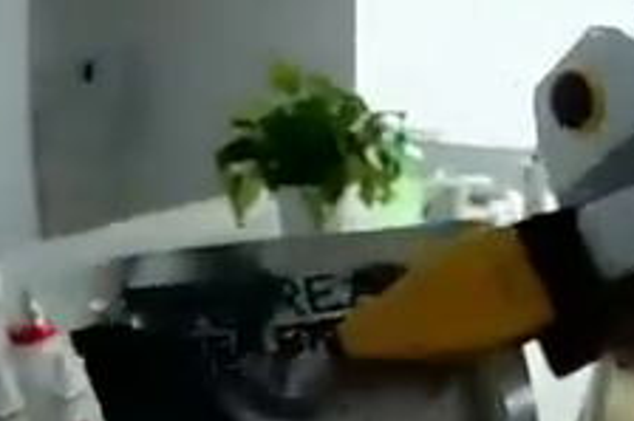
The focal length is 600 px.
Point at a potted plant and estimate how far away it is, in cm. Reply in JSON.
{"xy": [309, 142], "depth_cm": 113.0}
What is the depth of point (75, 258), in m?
1.11
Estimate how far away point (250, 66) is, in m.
2.83
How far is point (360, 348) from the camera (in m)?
0.12
